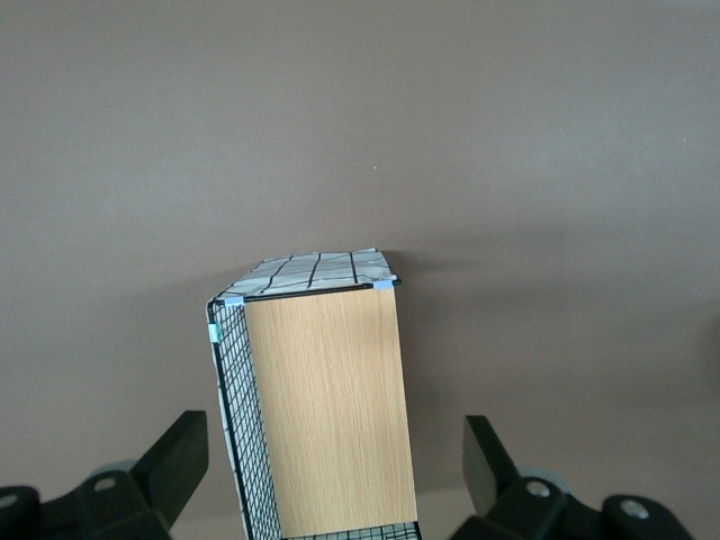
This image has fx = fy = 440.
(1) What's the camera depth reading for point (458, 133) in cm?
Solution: 54.7 centimeters
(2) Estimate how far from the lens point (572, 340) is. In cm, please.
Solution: 59.2 centimeters
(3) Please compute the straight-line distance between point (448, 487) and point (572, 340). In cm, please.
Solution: 27.1 centimeters
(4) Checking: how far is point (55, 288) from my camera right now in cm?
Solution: 56.1 centimeters
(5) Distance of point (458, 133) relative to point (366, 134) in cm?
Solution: 11.6 centimeters
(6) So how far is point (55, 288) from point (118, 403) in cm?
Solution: 17.1 centimeters
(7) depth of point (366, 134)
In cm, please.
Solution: 54.5 centimeters
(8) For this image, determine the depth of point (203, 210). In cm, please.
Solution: 55.1 centimeters
